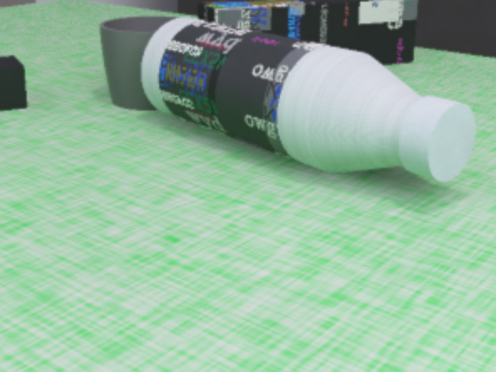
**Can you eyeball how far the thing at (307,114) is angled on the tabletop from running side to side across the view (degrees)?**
~48 deg

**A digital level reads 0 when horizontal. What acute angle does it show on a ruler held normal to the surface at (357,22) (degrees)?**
~0 deg

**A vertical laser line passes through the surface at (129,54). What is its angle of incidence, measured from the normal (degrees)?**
~85 deg

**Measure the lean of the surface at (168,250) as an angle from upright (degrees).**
~90 deg

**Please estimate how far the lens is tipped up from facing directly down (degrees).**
~68 deg

